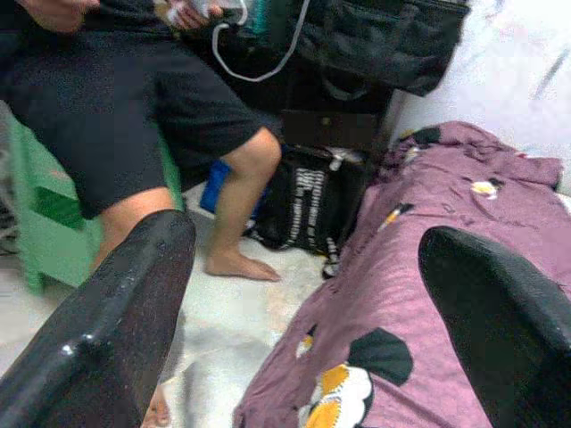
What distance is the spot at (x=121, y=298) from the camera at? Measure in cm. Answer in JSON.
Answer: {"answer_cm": 6.1}
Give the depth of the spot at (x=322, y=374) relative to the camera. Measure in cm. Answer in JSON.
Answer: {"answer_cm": 56.2}
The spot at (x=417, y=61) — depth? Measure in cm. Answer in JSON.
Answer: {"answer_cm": 90.5}
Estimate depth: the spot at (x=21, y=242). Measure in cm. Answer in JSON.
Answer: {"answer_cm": 90.4}
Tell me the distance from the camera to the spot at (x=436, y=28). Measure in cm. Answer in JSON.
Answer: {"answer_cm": 87.2}
